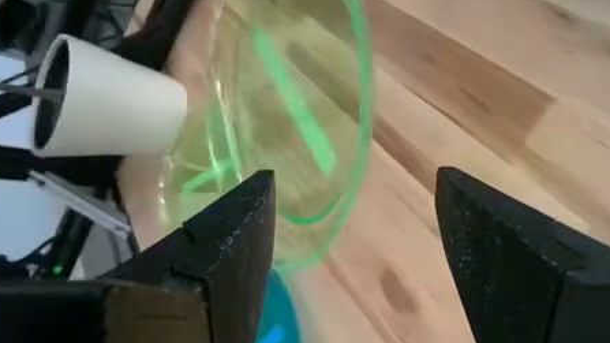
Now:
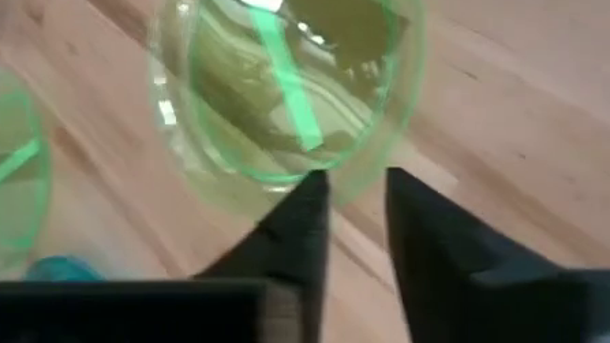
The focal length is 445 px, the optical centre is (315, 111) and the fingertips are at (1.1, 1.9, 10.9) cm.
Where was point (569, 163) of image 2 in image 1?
out of view
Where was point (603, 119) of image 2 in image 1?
out of view
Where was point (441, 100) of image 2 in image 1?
[578, 162]
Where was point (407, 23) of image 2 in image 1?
[552, 100]
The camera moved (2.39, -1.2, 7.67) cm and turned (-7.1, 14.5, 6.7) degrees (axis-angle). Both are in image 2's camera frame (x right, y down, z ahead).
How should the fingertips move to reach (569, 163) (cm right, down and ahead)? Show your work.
In image 1: out of view, so can't triangulate
Depth by eye: about 15.2 cm
Right of the camera = (x - centre x) * depth / focal length = (569 - 315) * 15.2 / 445 = 8.7 cm
Down from the camera = (y - centre y) * depth / focal length = (163 - 111) * 15.2 / 445 = 1.8 cm
From the fingertips = (right, down, depth) - fingertips = (8.7, 1.8, 15.2) - (1.1, 1.9, 10.9) = (7.6, -0.1, 4.3) cm
Is that point where the fingertips would close? no
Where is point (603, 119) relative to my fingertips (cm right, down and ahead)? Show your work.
In image 1: out of view, so can't triangulate
Depth by eye: about 14.8 cm
Right of the camera = (x - centre x) * depth / focal length = (603 - 315) * 14.8 / 445 = 9.6 cm
Down from the camera = (y - centre y) * depth / focal length = (119 - 111) * 14.8 / 445 = 0.3 cm
From the fingertips = (right, down, depth) - fingertips = (9.6, 0.3, 14.8) - (1.1, 1.9, 10.9) = (8.5, -1.6, 3.9) cm
Is that point where the fingertips would close? no
